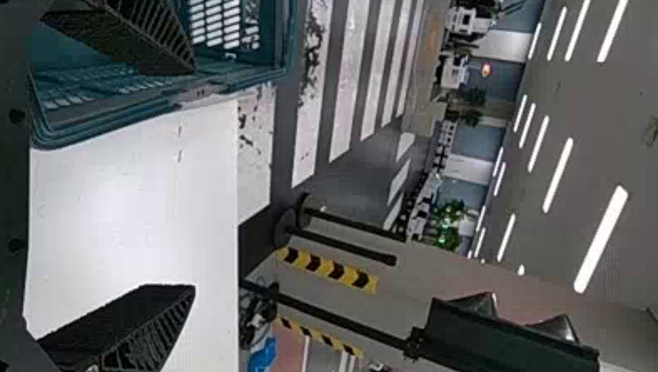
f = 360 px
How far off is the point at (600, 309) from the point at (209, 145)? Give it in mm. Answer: 3060 millimeters.
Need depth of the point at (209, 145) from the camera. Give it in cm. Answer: 58.1 centimeters.
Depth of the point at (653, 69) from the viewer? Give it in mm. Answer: 3503 millimeters.
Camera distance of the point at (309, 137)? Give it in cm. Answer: 283.8 centimeters.
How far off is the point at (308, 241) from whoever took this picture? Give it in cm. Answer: 289.1 centimeters.
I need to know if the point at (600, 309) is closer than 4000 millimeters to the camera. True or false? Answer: True.
